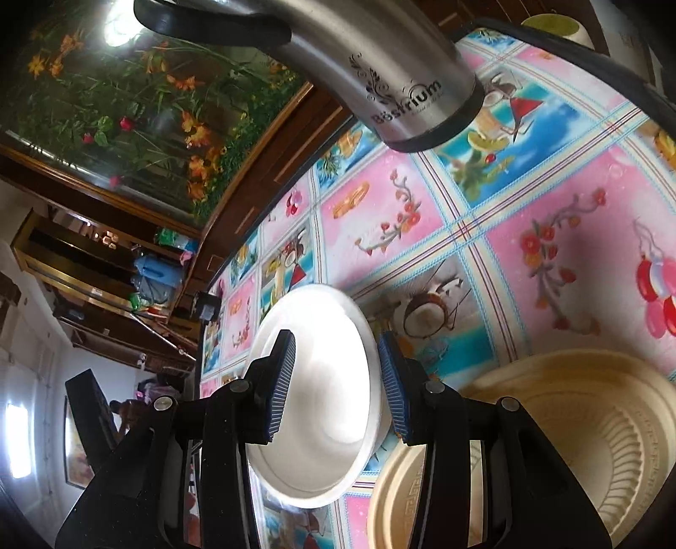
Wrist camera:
Prompt: Give me the direct distance from the steel kettle at (402, 84) to the surface at (380, 261).
Response: Somewhere around 6 inches.

Prompt: quick q: the steel kettle at (402, 84) under 3 inches from the cam? Yes or no?
Response: No.

Prompt: Say the depth of the surface at (380, 261).
Response: That's 8 inches.

